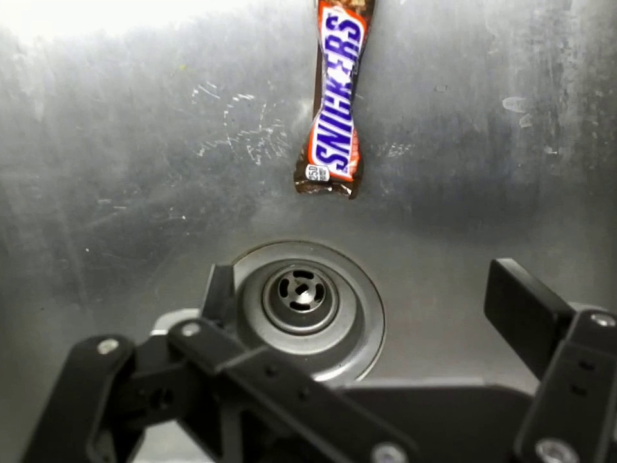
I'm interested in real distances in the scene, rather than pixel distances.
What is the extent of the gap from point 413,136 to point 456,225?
0.192ft

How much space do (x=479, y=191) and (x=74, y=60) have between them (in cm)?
24.0

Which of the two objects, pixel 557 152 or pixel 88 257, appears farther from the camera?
pixel 88 257

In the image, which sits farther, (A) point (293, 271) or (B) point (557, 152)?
(A) point (293, 271)

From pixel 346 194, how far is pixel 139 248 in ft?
0.449

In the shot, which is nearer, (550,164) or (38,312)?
(550,164)

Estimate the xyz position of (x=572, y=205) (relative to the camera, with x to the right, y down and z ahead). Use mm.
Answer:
(144, -14, 270)

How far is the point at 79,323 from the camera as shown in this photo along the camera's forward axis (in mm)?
309

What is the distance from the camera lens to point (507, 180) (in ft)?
0.881

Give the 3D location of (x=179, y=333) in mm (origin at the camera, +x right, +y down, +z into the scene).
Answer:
(-30, 24, 107)

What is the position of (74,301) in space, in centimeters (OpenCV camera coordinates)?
(-15.7, 4.7, 30.4)

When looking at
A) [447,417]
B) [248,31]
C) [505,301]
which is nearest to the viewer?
[447,417]

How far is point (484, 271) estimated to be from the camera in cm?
28.8

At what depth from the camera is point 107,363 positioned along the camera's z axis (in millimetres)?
97

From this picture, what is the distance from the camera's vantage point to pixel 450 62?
25.0 cm

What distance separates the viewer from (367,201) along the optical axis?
278 mm

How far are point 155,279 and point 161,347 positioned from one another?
0.197m

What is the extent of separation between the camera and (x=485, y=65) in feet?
0.819

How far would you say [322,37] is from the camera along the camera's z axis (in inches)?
9.02

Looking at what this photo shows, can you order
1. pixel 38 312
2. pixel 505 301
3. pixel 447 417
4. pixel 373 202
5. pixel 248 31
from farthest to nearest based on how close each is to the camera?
pixel 38 312
pixel 373 202
pixel 248 31
pixel 505 301
pixel 447 417

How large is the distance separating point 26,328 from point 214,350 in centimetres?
26.6

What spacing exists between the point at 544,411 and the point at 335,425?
34 mm

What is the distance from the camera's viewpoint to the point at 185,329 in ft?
0.359
